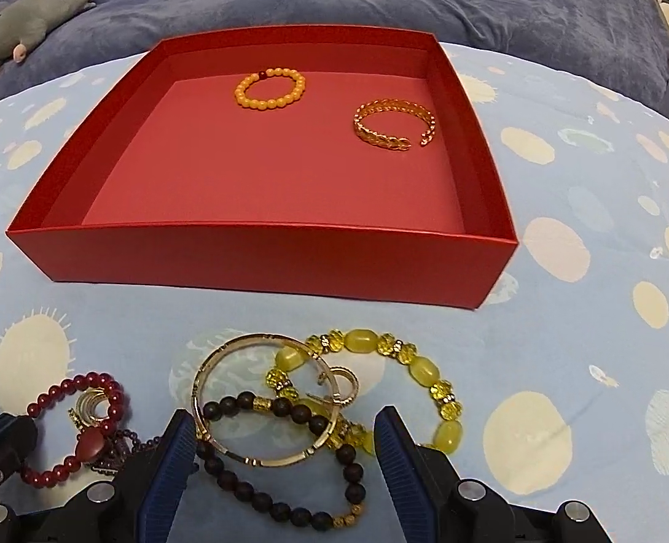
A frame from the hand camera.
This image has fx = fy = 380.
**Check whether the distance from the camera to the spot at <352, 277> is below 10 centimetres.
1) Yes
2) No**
2

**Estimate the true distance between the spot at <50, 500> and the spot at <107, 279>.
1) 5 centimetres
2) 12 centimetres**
2

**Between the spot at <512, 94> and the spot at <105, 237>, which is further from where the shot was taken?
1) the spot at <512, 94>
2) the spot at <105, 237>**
1

